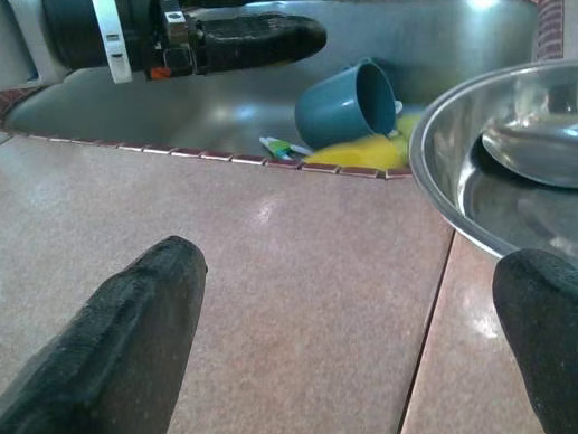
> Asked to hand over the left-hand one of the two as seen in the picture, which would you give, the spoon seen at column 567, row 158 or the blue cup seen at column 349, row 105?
the blue cup
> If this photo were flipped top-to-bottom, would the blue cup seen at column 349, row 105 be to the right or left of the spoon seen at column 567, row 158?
left
